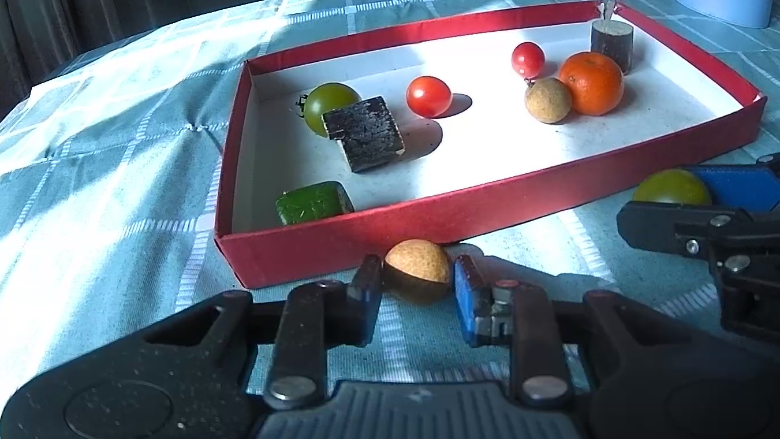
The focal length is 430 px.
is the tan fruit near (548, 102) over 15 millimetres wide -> yep
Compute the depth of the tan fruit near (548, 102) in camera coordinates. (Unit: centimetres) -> 24.0 centimetres
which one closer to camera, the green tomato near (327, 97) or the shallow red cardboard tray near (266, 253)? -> the shallow red cardboard tray
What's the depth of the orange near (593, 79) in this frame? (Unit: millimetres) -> 245 millimetres
